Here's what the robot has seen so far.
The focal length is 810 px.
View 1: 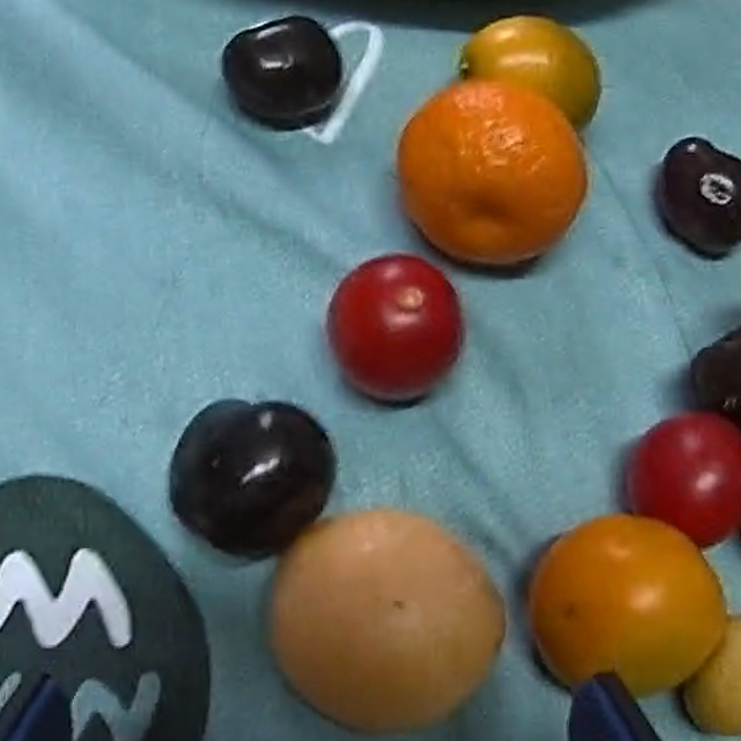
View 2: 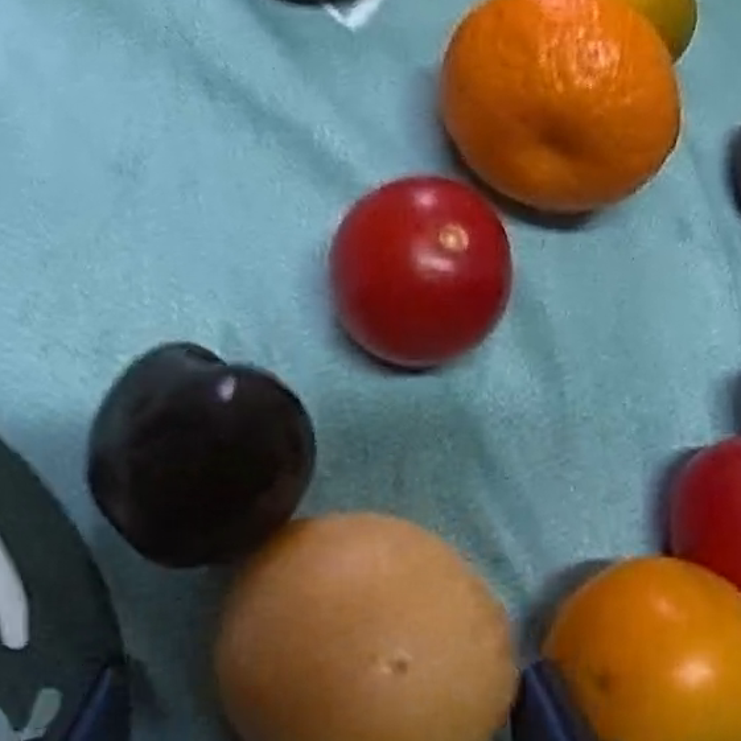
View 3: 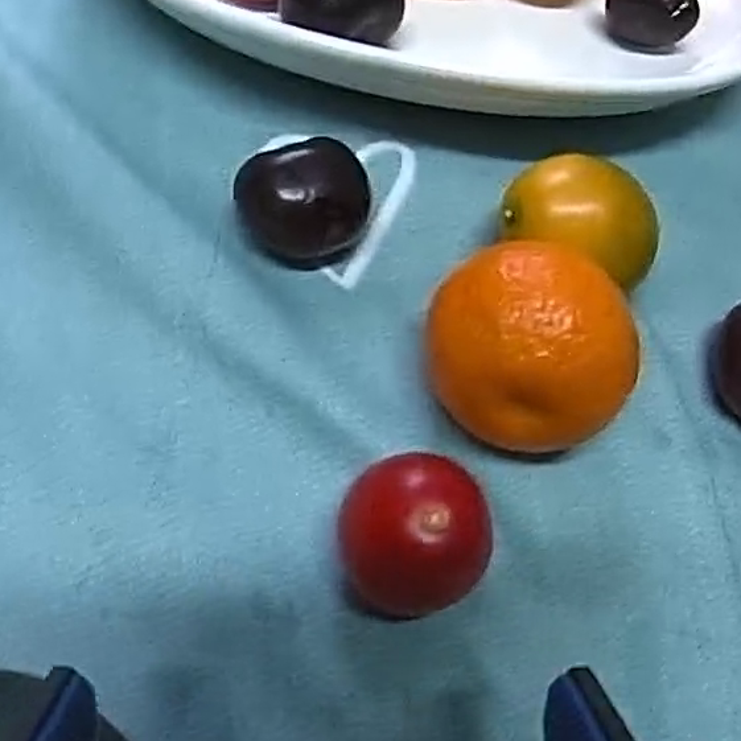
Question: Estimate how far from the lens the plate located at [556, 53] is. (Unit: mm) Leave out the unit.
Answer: 226

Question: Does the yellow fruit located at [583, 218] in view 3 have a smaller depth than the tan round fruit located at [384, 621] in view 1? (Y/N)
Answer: N

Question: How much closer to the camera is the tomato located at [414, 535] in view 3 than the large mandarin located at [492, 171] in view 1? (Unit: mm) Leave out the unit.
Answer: 24

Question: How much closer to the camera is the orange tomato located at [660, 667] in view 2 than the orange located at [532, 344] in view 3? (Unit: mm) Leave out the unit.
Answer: 43

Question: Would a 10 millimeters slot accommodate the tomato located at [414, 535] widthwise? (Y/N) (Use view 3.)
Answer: N

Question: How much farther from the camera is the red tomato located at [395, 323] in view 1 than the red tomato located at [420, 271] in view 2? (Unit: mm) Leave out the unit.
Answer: 44

